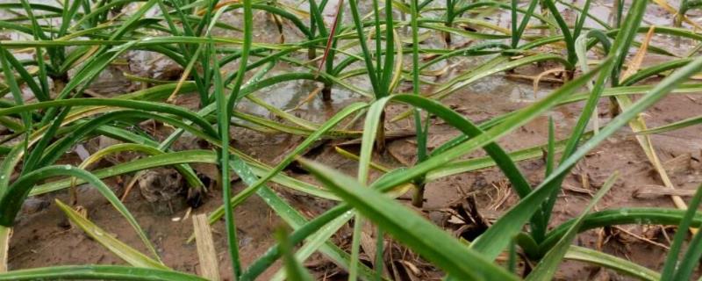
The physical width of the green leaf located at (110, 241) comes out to 11 mm.
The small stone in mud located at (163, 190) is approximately 40 mm in width.
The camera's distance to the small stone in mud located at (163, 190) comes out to 956 mm.
